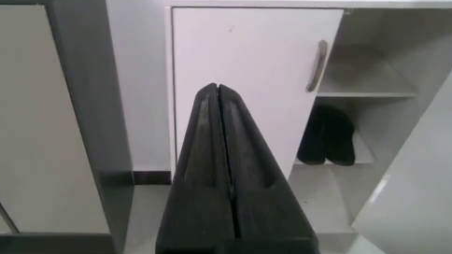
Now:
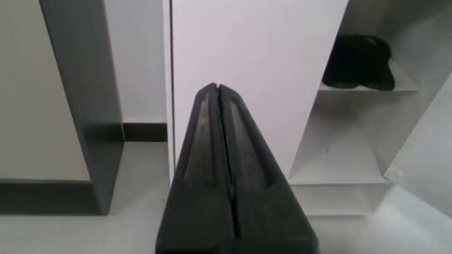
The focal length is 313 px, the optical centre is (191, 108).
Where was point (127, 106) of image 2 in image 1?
[137, 158]
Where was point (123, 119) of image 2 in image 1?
[133, 168]
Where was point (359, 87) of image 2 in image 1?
[326, 162]
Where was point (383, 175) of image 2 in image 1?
[351, 226]
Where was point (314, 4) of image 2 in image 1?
[283, 122]
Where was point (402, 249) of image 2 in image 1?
out of view
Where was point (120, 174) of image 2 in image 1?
[132, 216]
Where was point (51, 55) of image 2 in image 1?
[84, 155]
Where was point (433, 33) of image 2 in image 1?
[384, 121]
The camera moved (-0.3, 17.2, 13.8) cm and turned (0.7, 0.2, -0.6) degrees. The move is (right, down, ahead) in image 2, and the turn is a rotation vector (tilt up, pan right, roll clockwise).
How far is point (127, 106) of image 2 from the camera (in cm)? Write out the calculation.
In image 1: (137, 158)
Lens distortion: small
With the camera's turn undone = (137, 158) rotated by (-0.7, -0.2, 0.6) degrees = (135, 161)
Shift in y = 161 - 106 = 55 px
Pixels from centre = 161 - 108 = 53 px
Depth = (focal length * move down - pixels from centre * move ahead) / shift = (313 * 17.2 - 53 * 13.8) / 55 = (5383.6 - 731.4) / 55 = 4652.2 / 55 = 84.6 cm
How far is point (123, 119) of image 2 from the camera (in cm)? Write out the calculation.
In image 1: (133, 168)
Lens distortion: small
With the camera's turn undone = (133, 168) rotated by (-0.7, -0.2, 0.6) degrees = (131, 171)
Shift in y = 171 - 119 = 52 px
Pixels from centre = 171 - 108 = 63 px
Depth = (focal length * move down - pixels from centre * move ahead) / shift = (313 * 17.2 - 63 * 13.8) / 52 = (5383.6 - 869.4) / 52 = 4514.2 / 52 = 86.8 cm
